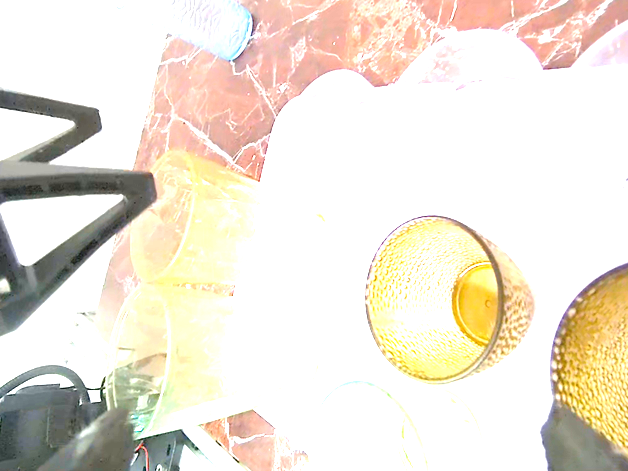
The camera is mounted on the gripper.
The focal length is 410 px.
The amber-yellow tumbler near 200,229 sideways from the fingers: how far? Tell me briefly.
That's 0.078 m left.
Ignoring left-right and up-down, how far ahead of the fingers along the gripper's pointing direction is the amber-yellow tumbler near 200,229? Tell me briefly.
It's 0.156 m.
